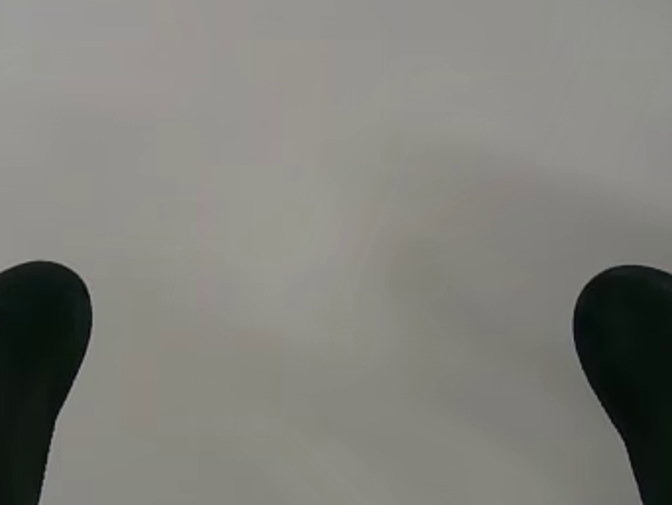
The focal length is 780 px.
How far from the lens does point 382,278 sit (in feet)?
0.528

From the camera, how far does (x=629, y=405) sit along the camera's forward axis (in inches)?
3.64

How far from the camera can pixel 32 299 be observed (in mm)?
86

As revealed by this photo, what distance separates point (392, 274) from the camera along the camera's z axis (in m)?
0.160

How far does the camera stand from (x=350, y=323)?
0.510 feet

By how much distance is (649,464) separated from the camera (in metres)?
0.087
